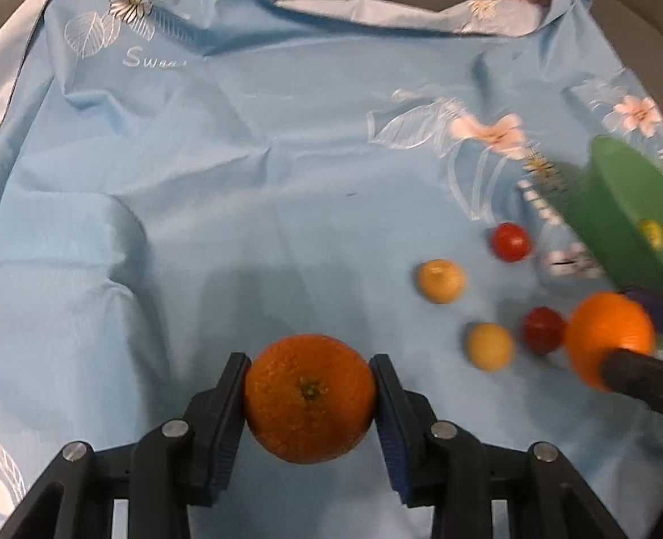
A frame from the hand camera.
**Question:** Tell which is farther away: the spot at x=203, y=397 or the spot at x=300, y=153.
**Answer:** spot at x=300, y=153

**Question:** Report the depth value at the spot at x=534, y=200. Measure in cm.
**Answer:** 22.5

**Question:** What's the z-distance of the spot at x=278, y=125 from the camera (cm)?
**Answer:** 24.4

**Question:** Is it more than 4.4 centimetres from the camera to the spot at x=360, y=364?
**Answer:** yes

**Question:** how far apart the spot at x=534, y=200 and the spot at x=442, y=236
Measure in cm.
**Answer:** 7.9

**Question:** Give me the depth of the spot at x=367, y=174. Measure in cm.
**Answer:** 25.6

